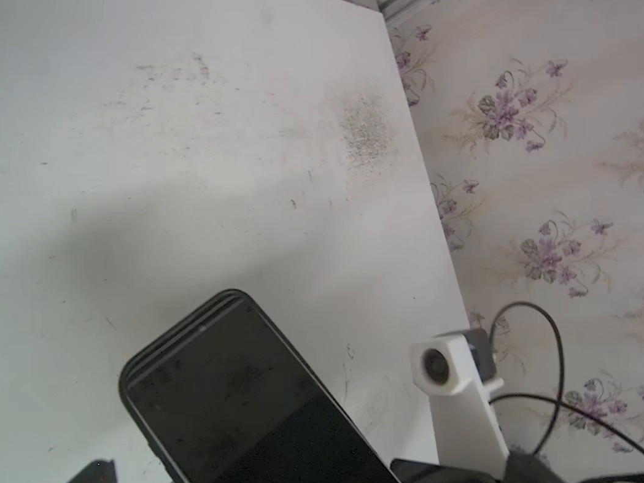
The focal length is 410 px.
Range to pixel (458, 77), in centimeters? 64.1
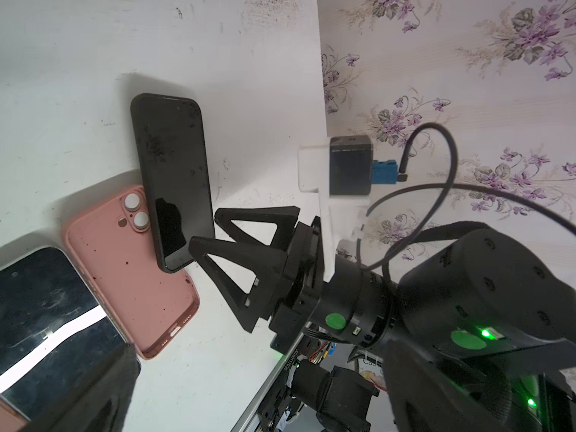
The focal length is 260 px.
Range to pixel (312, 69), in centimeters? 44.8
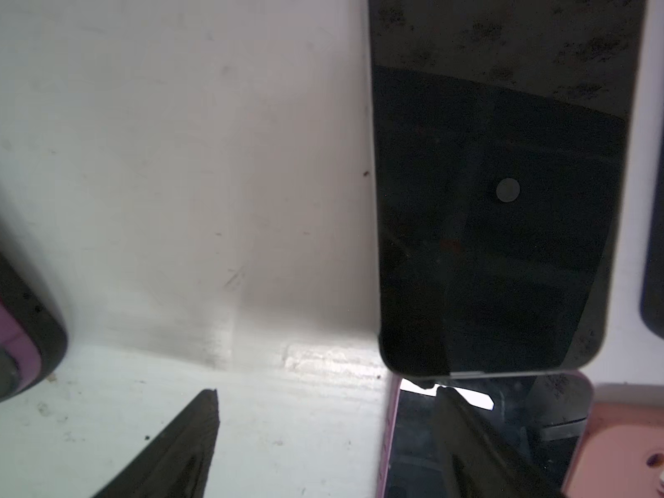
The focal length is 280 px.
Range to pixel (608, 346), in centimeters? 11.1
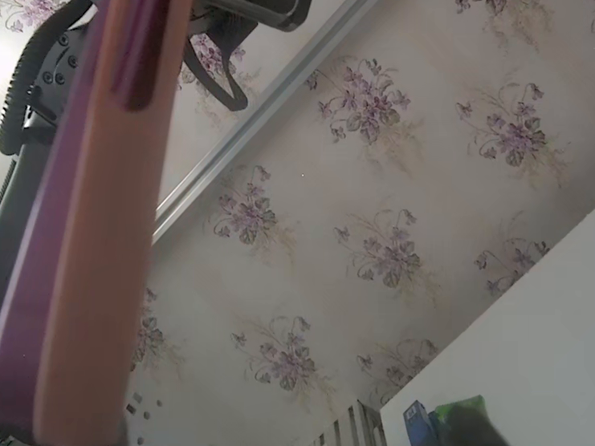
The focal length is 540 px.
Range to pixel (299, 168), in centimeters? 75.1
